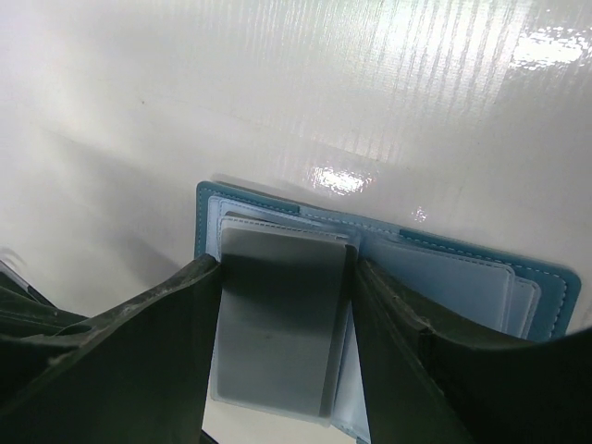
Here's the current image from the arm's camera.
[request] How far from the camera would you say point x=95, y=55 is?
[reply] ~0.208 meters
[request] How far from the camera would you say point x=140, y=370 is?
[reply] ~0.068 meters
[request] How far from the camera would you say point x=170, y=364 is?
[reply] ~0.084 meters
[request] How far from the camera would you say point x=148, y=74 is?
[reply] ~0.190 meters
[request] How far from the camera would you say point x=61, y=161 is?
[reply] ~0.258 meters
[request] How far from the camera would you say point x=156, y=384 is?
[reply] ~0.076 meters
